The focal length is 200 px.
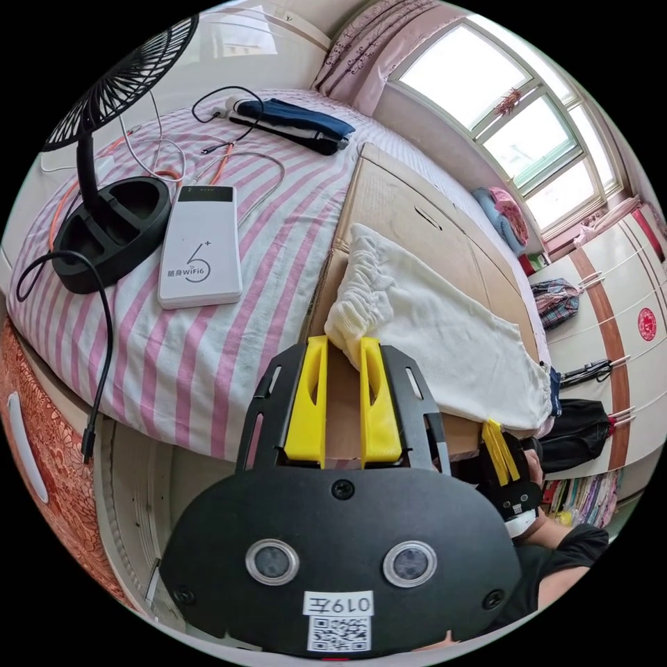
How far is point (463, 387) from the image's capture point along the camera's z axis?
32.5 cm

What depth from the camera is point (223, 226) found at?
216 millimetres

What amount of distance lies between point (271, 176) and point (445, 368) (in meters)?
0.512

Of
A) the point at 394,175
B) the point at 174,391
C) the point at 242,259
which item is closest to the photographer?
the point at 174,391

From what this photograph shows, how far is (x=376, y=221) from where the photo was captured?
0.384 m

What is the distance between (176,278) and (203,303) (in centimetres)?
4.4

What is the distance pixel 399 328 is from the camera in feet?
0.931

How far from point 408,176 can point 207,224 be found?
0.853m

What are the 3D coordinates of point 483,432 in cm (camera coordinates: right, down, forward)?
(32.0, 20.0, 32.2)

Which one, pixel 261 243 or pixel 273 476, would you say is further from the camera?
pixel 261 243

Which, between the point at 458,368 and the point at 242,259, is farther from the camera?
the point at 458,368

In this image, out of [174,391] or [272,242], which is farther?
[272,242]

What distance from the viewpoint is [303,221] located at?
1.011ft

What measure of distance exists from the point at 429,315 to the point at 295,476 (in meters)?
0.336

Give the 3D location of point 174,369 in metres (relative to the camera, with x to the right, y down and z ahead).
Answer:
(-0.167, 0.031, 0.161)

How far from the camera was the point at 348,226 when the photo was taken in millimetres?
328

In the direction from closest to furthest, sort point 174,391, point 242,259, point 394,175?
point 174,391 → point 242,259 → point 394,175

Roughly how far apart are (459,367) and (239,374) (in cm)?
37.2

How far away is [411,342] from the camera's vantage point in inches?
11.26

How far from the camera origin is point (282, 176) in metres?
0.325

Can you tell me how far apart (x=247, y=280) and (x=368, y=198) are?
38.3 centimetres

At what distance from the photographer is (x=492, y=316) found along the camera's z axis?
0.467 m

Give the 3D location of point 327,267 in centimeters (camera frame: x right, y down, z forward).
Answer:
(-1.2, -10.9, 28.3)
